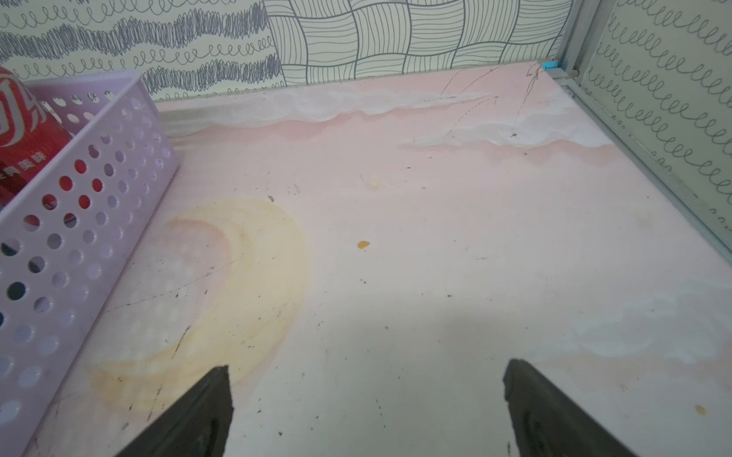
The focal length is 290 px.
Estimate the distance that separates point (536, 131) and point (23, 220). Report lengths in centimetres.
Roughly 37.6 centimetres in a straight line.
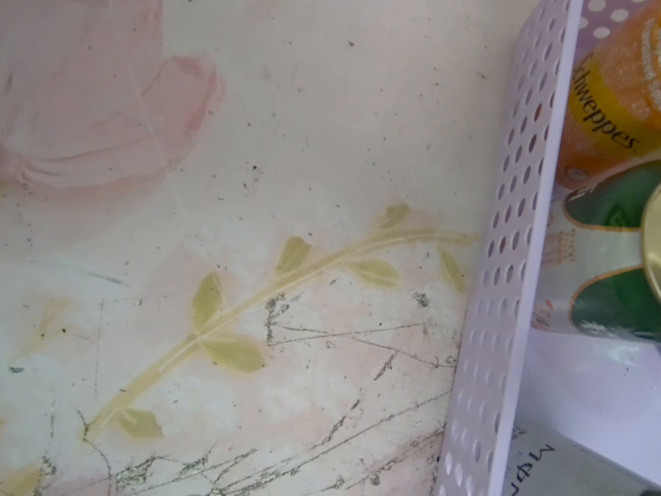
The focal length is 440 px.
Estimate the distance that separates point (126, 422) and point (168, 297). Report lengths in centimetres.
Roughly 5.6 centimetres in a straight line.
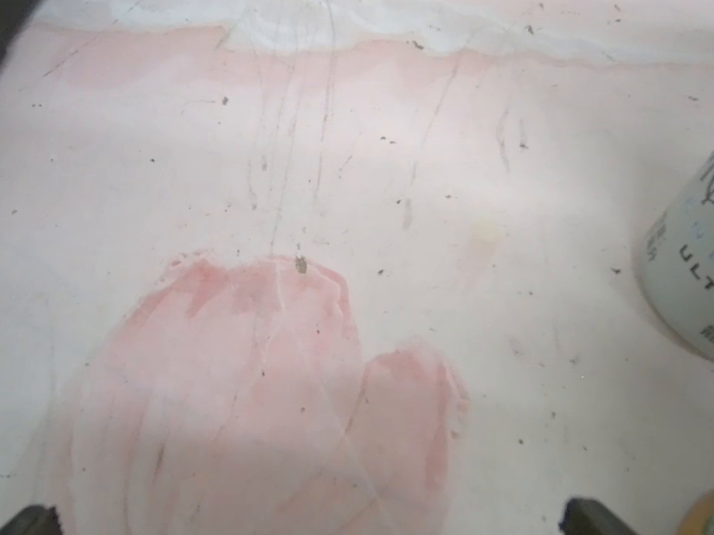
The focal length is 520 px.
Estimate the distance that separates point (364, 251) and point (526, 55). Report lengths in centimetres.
Roughly 13.2 centimetres in a straight line.
